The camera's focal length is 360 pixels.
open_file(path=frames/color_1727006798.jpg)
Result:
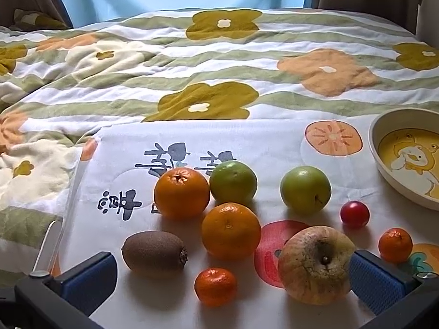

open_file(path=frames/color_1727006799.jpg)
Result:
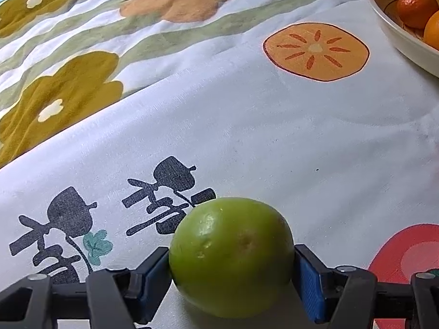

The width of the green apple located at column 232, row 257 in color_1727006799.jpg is 2 inches.
